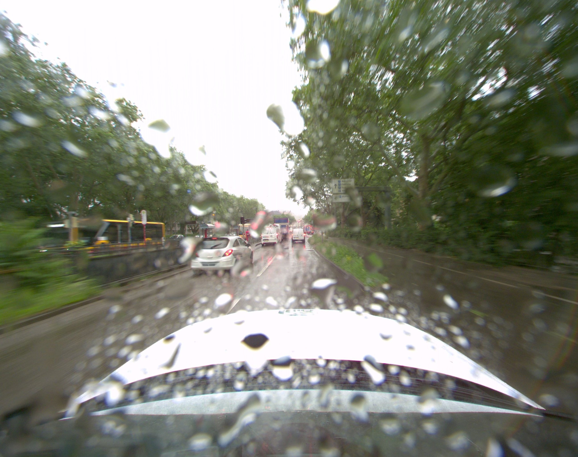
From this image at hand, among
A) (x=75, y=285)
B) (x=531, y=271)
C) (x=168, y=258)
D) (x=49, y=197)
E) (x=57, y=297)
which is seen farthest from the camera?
(x=49, y=197)

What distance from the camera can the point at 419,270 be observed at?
7.26m

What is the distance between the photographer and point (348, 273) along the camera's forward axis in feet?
24.5

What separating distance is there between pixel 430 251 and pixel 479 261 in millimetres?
2987

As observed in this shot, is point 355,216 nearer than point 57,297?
No

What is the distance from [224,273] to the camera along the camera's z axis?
25.5 feet

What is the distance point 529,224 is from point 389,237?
930 centimetres

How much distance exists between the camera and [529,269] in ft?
21.7

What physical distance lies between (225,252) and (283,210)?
105 ft

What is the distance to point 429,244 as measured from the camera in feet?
37.4

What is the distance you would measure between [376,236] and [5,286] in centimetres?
2121

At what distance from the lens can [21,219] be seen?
83.1ft

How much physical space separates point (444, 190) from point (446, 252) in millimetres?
2828

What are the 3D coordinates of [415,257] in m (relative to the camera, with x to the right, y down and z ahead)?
(5.74, 1.39, 10.10)

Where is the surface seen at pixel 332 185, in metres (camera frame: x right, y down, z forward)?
(3.20, -3.36, 17.48)

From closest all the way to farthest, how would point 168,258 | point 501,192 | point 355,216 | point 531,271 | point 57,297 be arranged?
point 57,297
point 531,271
point 501,192
point 168,258
point 355,216

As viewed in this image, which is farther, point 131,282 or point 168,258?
point 168,258

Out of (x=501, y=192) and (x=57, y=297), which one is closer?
(x=57, y=297)

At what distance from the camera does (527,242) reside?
6424mm

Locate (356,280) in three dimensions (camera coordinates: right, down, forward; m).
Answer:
(1.90, 1.56, 6.45)

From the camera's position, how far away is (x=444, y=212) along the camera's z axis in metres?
9.55

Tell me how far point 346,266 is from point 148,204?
136 ft

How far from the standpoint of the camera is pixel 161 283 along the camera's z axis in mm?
7236
